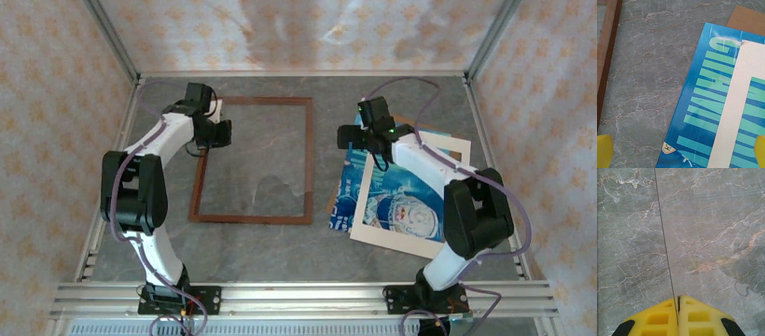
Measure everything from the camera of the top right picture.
Prompt: Figure out if the end effector must move up or down in its own image frame to point at the brown cardboard backing located at (763, 23).
Response: Up

Prompt: Looking at the image, does the brown cardboard backing located at (763, 23) sit to the right of the end effector?
Response: Yes

Prompt: fingertips to the brown cardboard backing located at (763, 23), forward component along the gripper's pointing direction only?
Response: Roughly 0.162m

